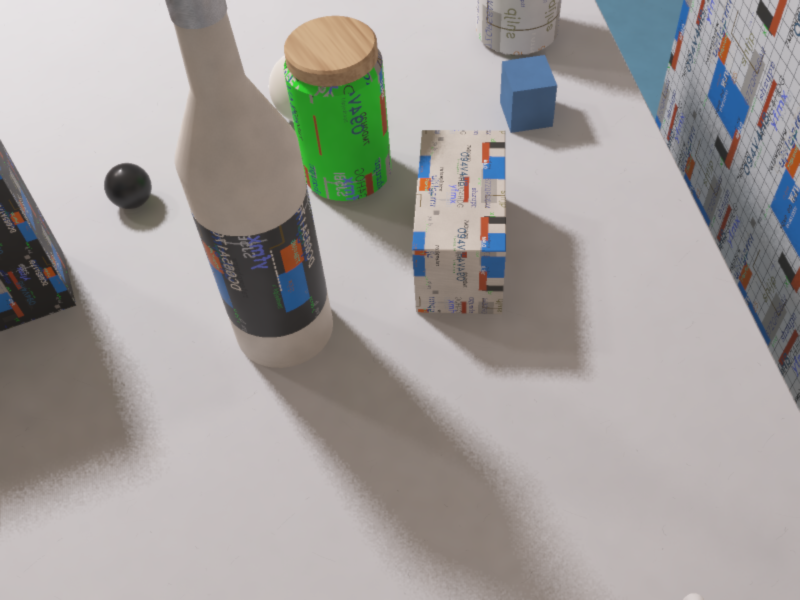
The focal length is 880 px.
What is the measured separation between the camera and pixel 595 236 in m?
0.721

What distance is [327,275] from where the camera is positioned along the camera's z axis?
28.01 inches

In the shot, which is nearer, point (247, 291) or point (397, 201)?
point (247, 291)

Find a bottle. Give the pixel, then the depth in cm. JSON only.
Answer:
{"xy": [248, 196], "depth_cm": 51.4}

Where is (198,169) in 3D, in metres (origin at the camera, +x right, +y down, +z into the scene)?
(-0.117, -0.076, 0.508)

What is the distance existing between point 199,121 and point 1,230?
0.721 feet

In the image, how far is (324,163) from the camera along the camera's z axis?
721 mm

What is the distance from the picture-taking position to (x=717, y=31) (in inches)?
48.93

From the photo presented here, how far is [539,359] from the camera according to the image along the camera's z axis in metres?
0.652

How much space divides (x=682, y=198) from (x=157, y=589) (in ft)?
1.680

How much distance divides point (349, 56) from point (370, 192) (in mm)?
132

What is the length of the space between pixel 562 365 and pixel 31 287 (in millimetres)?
408

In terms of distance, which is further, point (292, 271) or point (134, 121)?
point (134, 121)

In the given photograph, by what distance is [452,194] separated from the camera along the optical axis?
654 mm

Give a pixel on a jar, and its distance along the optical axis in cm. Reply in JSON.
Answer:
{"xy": [339, 106], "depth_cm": 67.0}

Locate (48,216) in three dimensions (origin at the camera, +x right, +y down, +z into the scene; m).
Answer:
(-0.308, -0.073, 0.768)

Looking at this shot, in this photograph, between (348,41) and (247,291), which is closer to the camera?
(247,291)

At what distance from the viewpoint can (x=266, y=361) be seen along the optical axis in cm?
65.5

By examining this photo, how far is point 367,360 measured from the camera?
660mm
